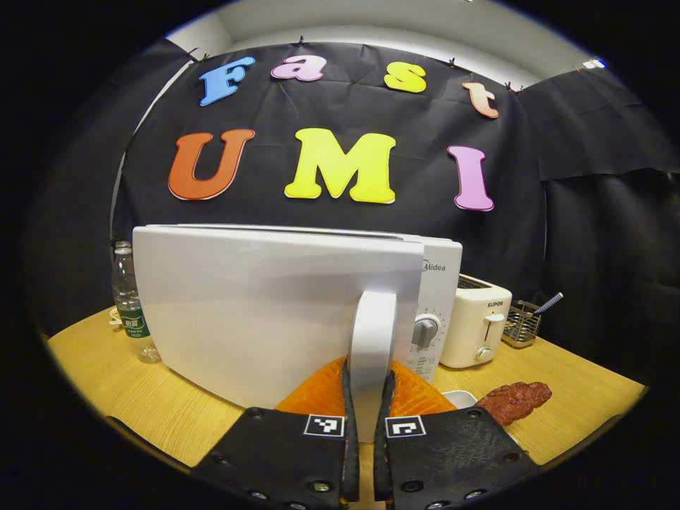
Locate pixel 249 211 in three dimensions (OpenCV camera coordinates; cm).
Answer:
(-27.2, -14.6, 62.9)

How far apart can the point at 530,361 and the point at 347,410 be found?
42.9 centimetres

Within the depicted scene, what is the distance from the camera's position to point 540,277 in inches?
25.81

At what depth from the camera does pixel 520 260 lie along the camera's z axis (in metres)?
0.652

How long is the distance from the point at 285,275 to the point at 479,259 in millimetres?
719

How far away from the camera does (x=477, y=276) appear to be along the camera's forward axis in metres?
0.649

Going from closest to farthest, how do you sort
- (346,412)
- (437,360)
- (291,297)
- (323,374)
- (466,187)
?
(346,412) → (323,374) → (291,297) → (437,360) → (466,187)

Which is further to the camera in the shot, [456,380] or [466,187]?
[466,187]

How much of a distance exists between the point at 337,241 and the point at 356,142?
0.674 metres

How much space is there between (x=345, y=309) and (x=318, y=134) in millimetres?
711

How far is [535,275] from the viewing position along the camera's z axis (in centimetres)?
65.6

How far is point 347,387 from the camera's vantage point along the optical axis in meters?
0.087

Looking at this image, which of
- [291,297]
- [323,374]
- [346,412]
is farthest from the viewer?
[291,297]

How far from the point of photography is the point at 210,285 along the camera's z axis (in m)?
0.127

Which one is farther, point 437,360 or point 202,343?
point 437,360

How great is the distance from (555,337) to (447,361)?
713 mm

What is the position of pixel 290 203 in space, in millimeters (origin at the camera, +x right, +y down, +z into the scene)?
(-150, -171, 643)

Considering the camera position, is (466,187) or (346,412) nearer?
(346,412)

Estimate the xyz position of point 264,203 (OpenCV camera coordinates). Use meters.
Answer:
(-0.228, -0.172, 0.635)

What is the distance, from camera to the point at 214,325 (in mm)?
131

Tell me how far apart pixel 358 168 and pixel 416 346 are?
0.598 m

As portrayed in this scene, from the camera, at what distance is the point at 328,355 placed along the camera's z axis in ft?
0.402

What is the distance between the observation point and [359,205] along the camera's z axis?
0.658 metres
